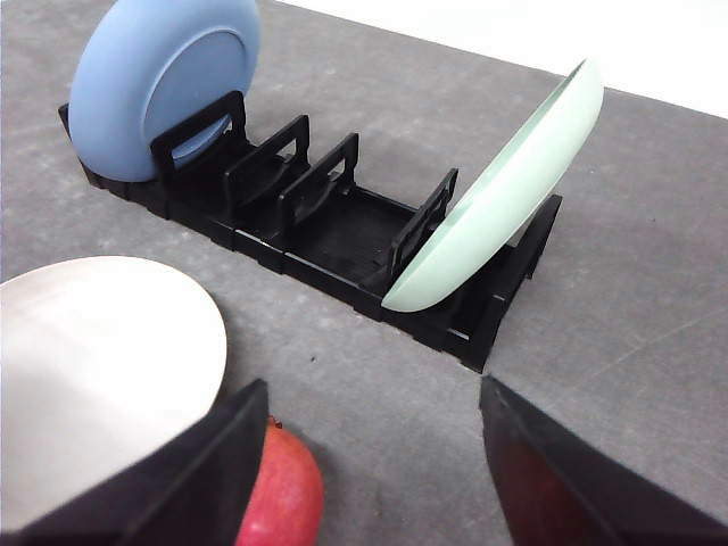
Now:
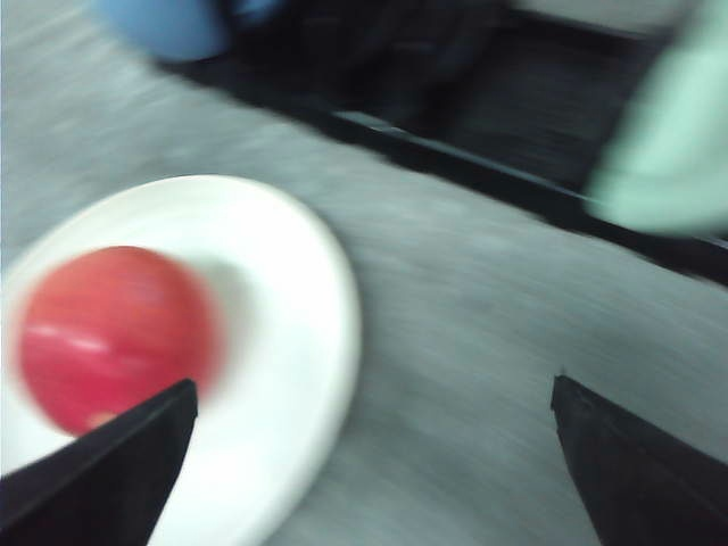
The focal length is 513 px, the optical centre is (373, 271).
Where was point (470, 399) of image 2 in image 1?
[296, 414]
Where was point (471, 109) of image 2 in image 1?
[320, 240]
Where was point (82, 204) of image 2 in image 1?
[15, 271]
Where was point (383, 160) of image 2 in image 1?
[259, 264]
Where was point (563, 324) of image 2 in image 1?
[359, 371]
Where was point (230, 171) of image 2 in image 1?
[143, 260]
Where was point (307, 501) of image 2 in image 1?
hidden
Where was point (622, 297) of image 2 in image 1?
[395, 357]
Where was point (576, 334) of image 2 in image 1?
[365, 377]
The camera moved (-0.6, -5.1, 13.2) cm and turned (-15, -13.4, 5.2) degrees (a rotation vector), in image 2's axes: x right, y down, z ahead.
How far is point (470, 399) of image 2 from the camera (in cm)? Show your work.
In image 1: (296, 414)
Lens distortion: small
With the camera's turn undone = (296, 414) rotated by (15, 13.4, -5.2) degrees = (425, 276)
Disparity in y = 276 - 399 = -123 px
Pixels from centre = 276 - 271 = 5 px
Depth = (focal length · move down - pixels from centre · move ahead) / disparity = (513 · (-5.1) - 5 · 13.2) / (-123) = (-2616.3 - 66) / (-123) = -2682.3 / (-123) = 21.8 cm
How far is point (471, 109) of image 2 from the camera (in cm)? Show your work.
In image 1: (320, 240)
Lens distortion: small
With the camera's turn undone = (320, 240) rotated by (15, 13.4, -5.2) degrees = (432, 99)
Disparity in x = 432 - 471 = -39 px
Pixels from centre = 432 - 373 = 59 px
Depth = (focal length · move right - pixels from centre · move ahead) / disparity = (513 · (-0.6) - 59 · 13.2) / (-39) = (-307.8 - 778.8) / (-39) = -1086.6 / (-39) = 27.9 cm
